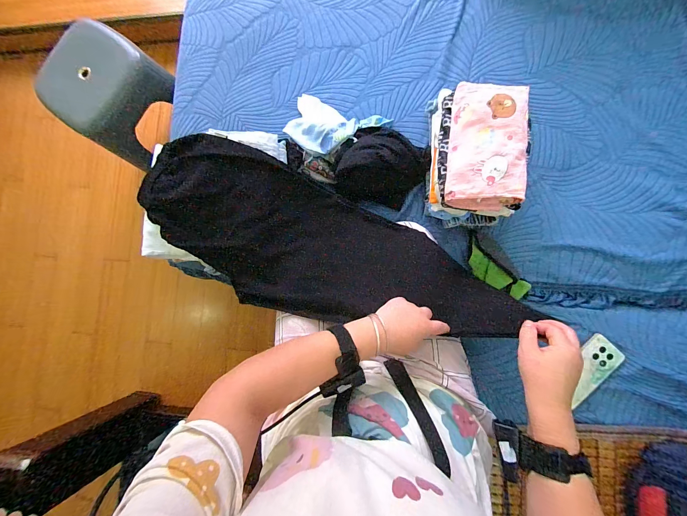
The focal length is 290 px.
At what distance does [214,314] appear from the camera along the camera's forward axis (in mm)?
1322

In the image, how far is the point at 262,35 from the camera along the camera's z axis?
796 millimetres

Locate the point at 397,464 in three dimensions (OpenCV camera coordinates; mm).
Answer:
(55, 210, 296)

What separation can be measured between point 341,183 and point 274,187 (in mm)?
137

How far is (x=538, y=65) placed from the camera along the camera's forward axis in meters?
0.700

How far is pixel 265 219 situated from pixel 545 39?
79.0cm

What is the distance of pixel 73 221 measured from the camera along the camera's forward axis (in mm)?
1278

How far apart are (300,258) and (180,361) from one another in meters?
1.015

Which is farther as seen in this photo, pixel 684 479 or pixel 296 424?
pixel 684 479

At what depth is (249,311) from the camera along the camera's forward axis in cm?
141.1

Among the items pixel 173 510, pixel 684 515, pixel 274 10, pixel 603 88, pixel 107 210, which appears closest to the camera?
pixel 173 510

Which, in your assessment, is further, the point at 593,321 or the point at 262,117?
the point at 262,117

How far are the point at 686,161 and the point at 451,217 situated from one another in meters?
0.549

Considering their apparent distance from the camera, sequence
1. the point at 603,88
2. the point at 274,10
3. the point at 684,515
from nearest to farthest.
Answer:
1. the point at 684,515
2. the point at 603,88
3. the point at 274,10

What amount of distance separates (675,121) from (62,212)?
2.099 meters

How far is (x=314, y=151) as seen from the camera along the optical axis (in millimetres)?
692

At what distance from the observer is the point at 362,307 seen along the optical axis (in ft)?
1.974

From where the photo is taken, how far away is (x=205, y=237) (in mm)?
595

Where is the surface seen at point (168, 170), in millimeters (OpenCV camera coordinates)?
(-357, -179, 599)

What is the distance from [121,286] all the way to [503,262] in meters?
1.426

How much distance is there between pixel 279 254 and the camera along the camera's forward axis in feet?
1.979

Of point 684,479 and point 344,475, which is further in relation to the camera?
point 684,479

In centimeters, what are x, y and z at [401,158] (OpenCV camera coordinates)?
(12.9, -21.9, 64.6)
